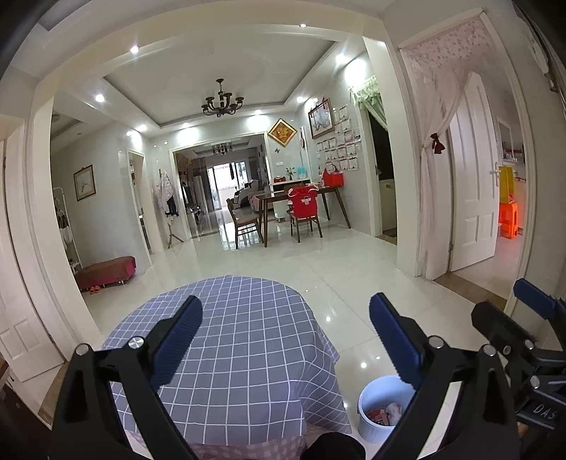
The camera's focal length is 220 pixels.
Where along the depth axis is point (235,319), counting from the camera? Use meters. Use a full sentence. The z-distance from the camera to point (235,319) is 0.484 m.
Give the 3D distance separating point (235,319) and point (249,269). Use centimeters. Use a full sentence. The segment joining point (235,319) and point (249,269) has a length of 207.2 cm.
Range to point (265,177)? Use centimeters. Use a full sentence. The distance between the lens and point (265,177) is 514.9 cm.
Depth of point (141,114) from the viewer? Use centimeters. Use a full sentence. In this image, the depth of point (141,114) is roughly 254.9 cm.
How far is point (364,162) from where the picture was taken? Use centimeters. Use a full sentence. The camera sees point (364,162) at a depth of 266.5 cm.
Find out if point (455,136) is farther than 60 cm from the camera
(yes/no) Yes.
